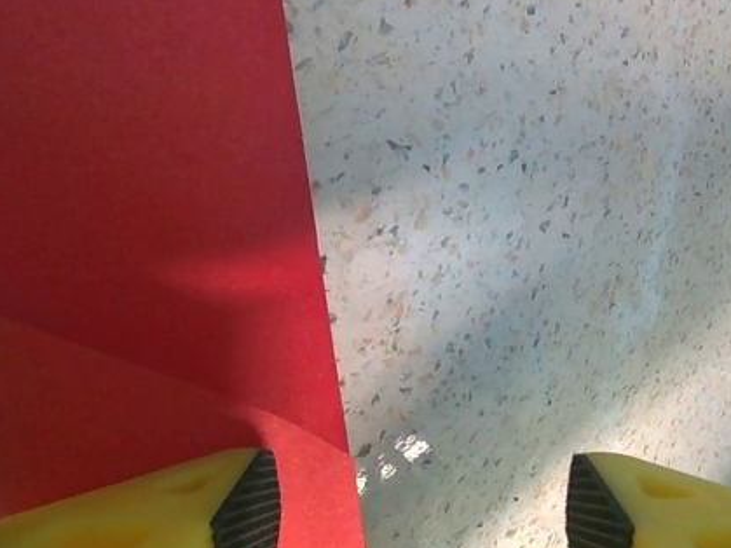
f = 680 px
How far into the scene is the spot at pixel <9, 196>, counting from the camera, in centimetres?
About 8.4cm.

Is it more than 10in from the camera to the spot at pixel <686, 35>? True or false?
False.

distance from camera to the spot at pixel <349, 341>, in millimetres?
About 136mm.

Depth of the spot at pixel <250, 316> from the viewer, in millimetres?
About 115mm.

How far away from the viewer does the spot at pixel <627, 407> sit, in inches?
About 9.8in.

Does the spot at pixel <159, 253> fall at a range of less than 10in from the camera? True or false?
True.

